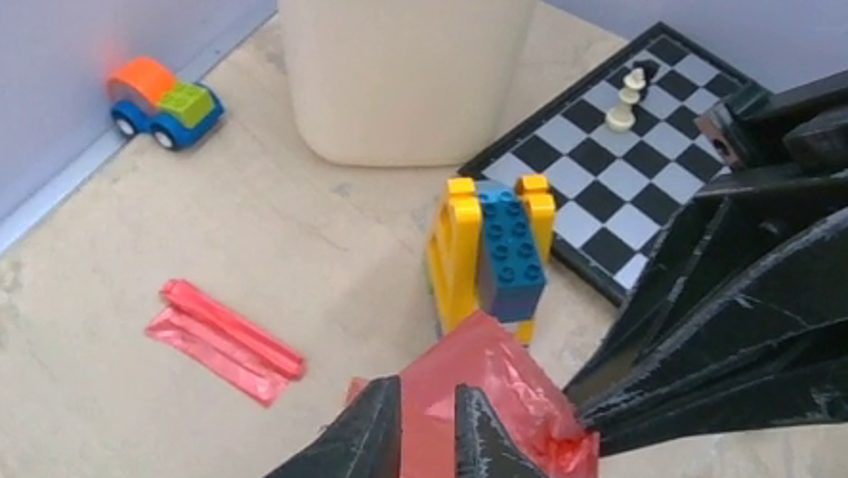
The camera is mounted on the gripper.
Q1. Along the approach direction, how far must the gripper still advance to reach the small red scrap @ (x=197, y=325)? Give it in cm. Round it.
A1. 26

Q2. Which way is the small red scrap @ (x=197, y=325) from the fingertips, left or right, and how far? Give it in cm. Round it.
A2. 19 to the left

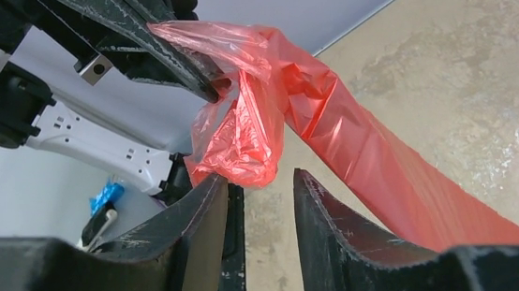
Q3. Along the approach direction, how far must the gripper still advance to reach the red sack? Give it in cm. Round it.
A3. 2

